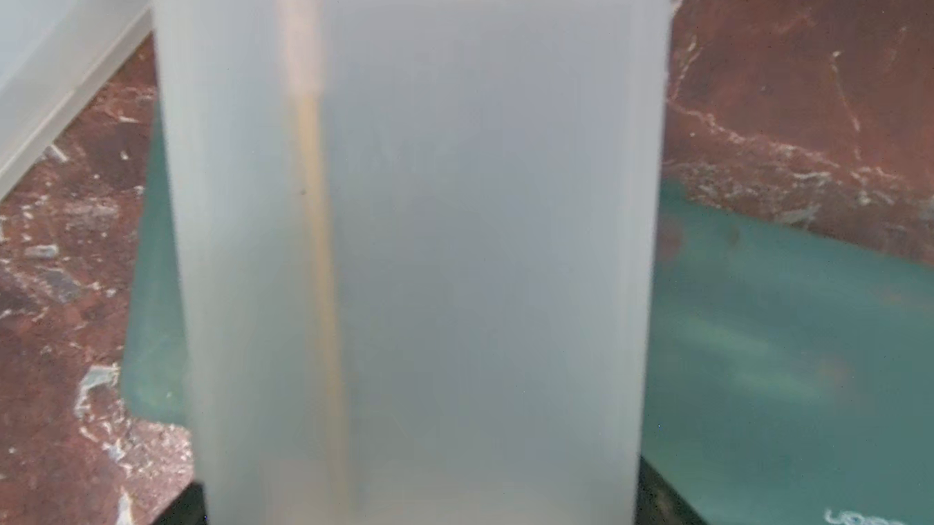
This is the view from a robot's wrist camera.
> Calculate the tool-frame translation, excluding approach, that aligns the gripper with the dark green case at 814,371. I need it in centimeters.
9 cm right, then 1 cm up.
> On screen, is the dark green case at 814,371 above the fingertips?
Yes.
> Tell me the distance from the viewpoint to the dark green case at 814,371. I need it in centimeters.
11 cm.
